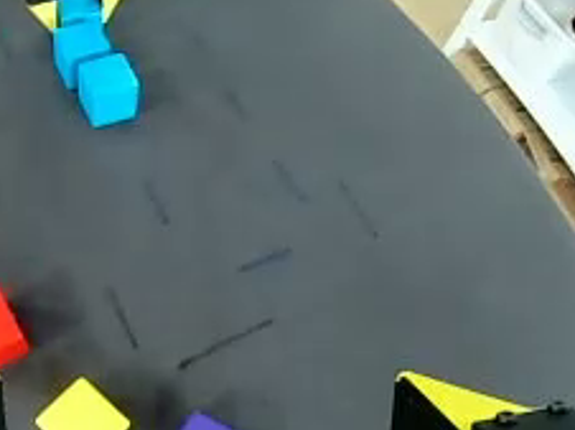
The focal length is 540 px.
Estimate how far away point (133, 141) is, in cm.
33.0
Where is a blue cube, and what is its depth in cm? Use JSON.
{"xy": [108, 82], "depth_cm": 31.3}
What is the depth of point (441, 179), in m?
0.361
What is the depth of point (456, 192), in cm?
35.8
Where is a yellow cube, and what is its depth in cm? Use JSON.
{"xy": [80, 421], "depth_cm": 21.2}
